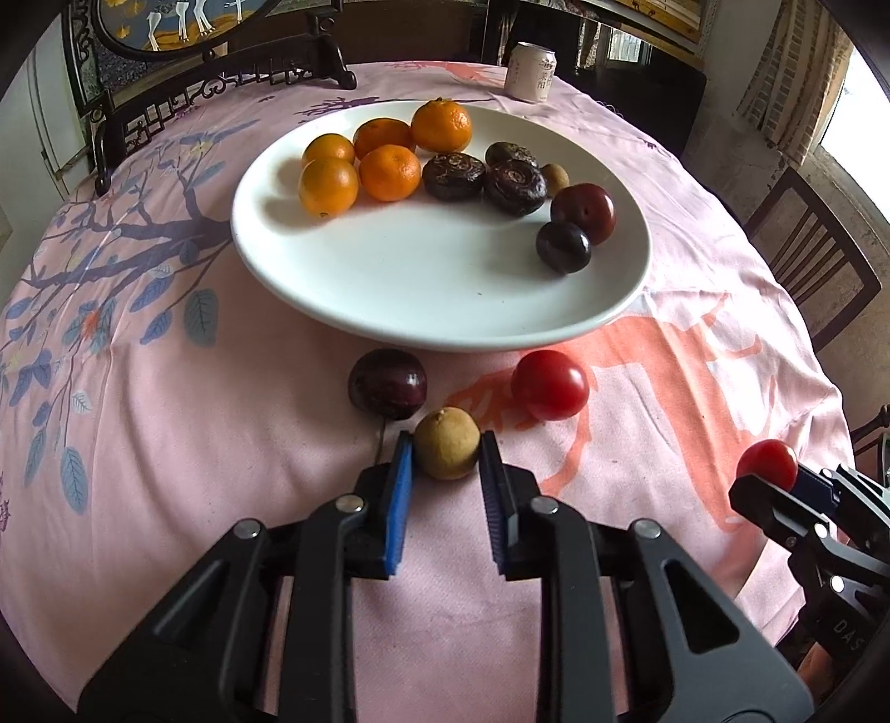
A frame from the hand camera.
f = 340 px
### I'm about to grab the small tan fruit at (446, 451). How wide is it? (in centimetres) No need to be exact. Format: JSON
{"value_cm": 2}

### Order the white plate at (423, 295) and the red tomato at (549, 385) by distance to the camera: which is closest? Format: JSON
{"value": "red tomato"}

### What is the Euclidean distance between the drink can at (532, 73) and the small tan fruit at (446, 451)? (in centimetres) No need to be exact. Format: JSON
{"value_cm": 48}

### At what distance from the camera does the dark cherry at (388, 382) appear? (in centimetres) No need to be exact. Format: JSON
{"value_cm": 12}

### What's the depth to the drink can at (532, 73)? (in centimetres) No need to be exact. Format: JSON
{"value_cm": 33}

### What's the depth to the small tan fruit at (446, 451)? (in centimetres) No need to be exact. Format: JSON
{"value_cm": 11}

